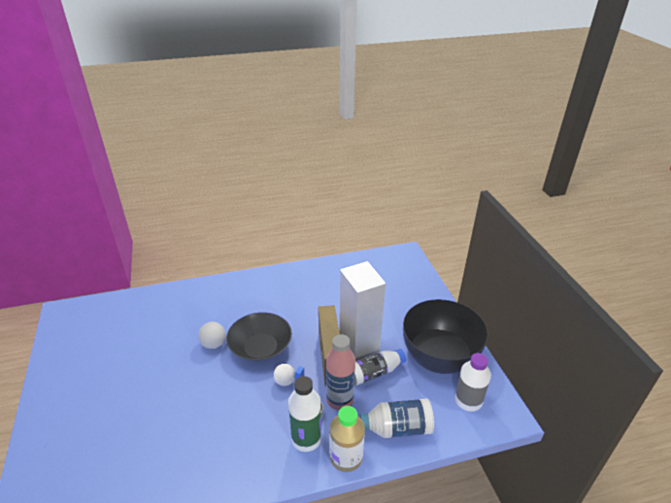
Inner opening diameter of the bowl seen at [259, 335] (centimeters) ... 13.2cm
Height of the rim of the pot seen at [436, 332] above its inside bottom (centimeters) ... 6.9cm
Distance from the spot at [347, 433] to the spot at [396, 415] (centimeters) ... 11.8cm
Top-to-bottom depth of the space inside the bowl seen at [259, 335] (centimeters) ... 3.3cm
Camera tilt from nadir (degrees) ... 53 deg
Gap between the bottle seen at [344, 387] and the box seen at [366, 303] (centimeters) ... 5.3cm
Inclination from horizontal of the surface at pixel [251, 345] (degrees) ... 1 deg
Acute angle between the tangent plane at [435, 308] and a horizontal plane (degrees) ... 80 deg
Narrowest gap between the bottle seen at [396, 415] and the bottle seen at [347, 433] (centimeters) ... 1.6cm
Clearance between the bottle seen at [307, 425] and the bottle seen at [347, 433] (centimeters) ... 2.5cm
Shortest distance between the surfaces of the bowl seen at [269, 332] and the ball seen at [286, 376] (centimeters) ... 2.4cm
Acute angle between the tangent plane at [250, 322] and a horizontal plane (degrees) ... 47 deg
